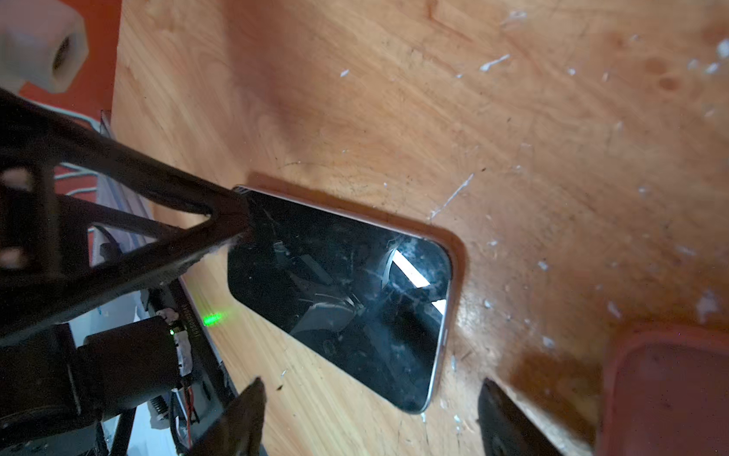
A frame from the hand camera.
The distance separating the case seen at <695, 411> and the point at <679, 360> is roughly 13 millimetres.
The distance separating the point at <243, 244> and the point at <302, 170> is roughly 65 millimetres.
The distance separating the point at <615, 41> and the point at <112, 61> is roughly 487 millimetres.
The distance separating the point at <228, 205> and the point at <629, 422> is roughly 154 millimetres.
